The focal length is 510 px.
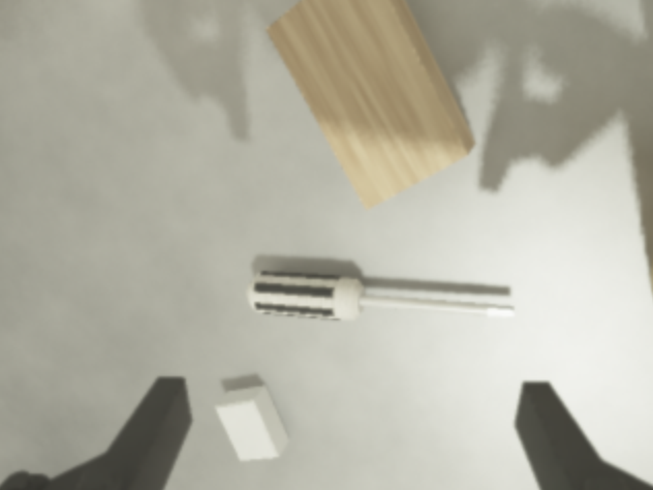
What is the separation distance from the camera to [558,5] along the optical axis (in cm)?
17.4

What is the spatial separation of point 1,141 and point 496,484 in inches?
12.08

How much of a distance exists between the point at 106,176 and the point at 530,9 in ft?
0.660

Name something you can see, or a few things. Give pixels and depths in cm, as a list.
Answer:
- block (370, 81): 16.8 cm
- screwdriver (344, 298): 21.3 cm

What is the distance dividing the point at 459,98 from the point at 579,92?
41 millimetres

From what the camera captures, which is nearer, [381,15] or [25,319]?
[381,15]

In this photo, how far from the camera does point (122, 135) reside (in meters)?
0.249

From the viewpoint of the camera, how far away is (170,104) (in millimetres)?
235

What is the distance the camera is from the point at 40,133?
0.265 m

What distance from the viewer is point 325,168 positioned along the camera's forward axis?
218 millimetres

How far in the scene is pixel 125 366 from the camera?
0.297m

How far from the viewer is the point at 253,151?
0.747ft

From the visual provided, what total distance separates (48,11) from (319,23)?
5.76 inches

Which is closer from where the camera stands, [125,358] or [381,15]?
[381,15]

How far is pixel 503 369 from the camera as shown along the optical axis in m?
0.216

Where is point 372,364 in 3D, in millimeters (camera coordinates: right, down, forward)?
(23, 58, 239)

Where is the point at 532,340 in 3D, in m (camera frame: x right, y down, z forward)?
(0.087, 0.040, 0.208)
